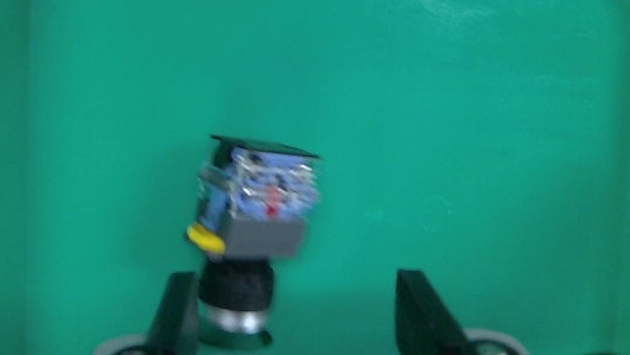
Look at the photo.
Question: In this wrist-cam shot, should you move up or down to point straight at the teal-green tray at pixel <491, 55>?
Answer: up

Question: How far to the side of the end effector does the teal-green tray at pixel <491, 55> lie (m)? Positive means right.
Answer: 0.096

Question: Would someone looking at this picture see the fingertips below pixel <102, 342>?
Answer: no

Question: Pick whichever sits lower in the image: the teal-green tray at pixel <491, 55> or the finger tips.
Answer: the finger tips

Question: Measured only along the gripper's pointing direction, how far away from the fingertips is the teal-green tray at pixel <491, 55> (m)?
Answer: 0.098

